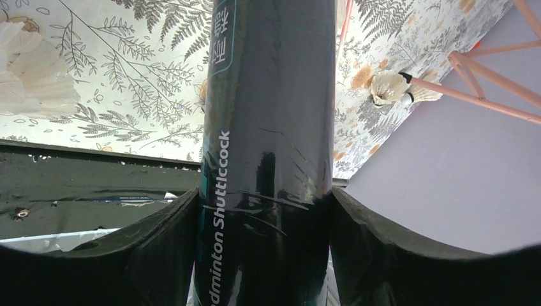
how far to the tube at (x=268, y=127) from the fingertips
In millimetres, please.
50 mm

